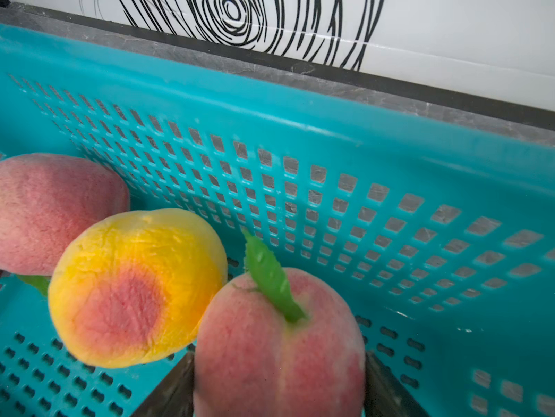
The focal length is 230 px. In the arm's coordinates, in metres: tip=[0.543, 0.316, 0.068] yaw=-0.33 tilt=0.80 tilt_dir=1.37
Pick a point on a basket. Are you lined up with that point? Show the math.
Basket: at (458, 228)
Where the gripper would land if lowered straight down: (280, 340)
Gap right in the image ≈ 0.060 m
Gap up in the image ≈ 0.037 m
Image right, in the arm's axes = (cos(yaw), sin(yaw)) = (cos(-0.33), sin(-0.33)) = (0.946, -0.324)
Image up, in the arm's axes = (-sin(yaw), cos(yaw)) = (0.324, 0.946)
Move = gap right · image right + gap up · image up = 0.060 · (0.946, -0.324) + 0.037 · (0.324, 0.946) = (0.069, 0.016) m
Goal = tip + move = (0.543, 0.316) + (0.069, 0.016) = (0.612, 0.332) m
Length of the move = √(0.069² + 0.016²) = 0.071 m
Lined up (within 0.02 m)? 0.071 ≥ 0.02, so no
